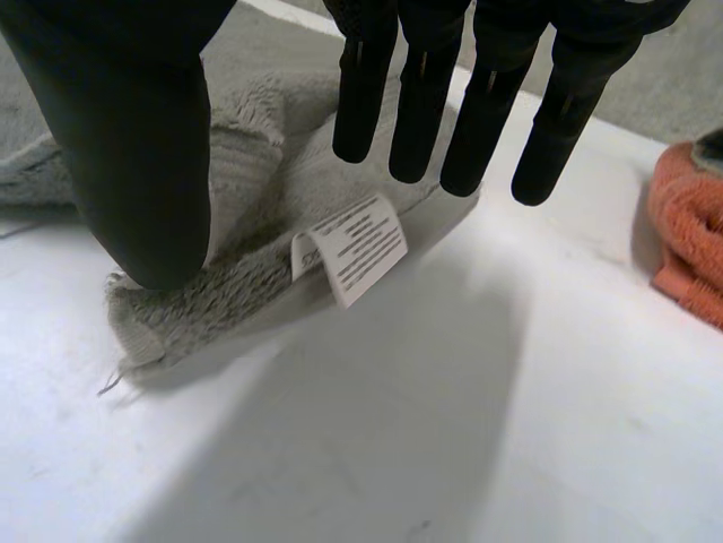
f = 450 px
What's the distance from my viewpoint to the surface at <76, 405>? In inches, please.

approx. 4.4 inches

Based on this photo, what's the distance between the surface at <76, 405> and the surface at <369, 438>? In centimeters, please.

approx. 7.7 centimeters

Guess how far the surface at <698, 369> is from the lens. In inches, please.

approx. 7.3 inches

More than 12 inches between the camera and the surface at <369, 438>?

no

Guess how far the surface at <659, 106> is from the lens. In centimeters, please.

approx. 51.9 centimeters

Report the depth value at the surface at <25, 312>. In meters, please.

approx. 0.130 meters

